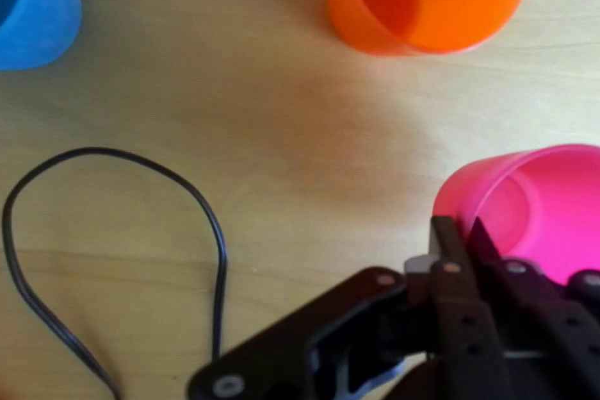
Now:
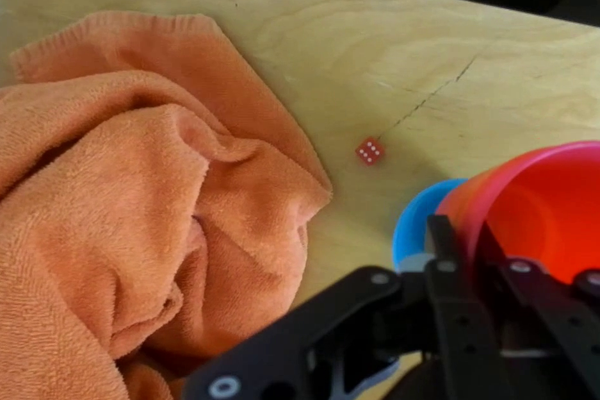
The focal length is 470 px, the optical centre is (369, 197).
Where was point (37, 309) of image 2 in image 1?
out of view
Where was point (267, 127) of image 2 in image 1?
out of view
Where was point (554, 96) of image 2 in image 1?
out of view
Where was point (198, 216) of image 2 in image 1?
out of view
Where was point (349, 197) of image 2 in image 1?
out of view
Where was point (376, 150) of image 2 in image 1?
out of view
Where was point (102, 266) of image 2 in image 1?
out of view
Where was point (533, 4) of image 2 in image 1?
out of view
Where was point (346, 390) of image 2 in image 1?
on the gripper
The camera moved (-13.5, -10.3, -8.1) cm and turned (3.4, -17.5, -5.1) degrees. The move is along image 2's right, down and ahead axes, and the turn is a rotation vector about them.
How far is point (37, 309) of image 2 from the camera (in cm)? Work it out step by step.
Match in image 1: out of view, so can't triangulate
Estimated depth ≈ 22.5 cm
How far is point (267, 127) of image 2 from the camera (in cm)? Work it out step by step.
Match in image 1: out of view, so can't triangulate
Estimated depth ≈ 32.1 cm
